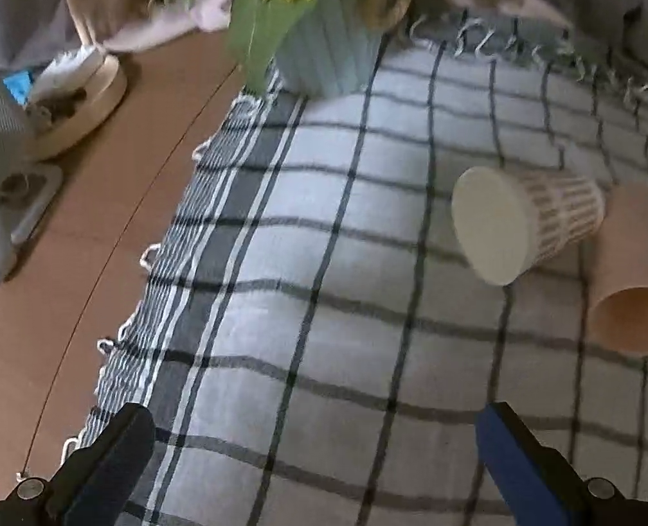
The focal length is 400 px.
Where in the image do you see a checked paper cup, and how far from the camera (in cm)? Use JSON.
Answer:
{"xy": [524, 220], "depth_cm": 19.3}

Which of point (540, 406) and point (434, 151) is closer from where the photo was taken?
point (540, 406)

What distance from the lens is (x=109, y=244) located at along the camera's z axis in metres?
0.298

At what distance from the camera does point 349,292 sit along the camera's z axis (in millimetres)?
250

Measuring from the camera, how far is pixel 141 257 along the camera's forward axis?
28.8cm

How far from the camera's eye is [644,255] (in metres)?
0.176

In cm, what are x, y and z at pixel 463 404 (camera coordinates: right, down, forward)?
(8.2, 8.1, 21.0)

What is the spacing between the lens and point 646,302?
0.672 ft

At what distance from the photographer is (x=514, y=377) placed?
21.4 cm

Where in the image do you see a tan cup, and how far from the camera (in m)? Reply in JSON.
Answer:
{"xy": [638, 276], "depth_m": 0.169}

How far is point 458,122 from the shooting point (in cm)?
32.3

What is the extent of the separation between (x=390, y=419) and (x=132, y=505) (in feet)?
0.562

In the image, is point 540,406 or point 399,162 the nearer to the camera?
point 540,406

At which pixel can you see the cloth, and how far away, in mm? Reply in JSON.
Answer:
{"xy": [319, 372], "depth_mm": 228}

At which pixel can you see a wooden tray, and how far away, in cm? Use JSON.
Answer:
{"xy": [94, 91], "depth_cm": 37.5}

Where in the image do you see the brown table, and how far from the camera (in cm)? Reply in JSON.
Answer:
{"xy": [30, 321], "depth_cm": 27.0}

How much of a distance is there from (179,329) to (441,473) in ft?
0.617

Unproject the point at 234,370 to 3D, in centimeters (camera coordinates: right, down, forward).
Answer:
(-5.5, 6.6, 23.2)

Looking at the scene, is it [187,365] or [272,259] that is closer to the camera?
[187,365]

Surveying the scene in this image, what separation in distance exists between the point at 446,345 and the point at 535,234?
0.085 m

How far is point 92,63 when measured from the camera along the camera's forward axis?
0.392m
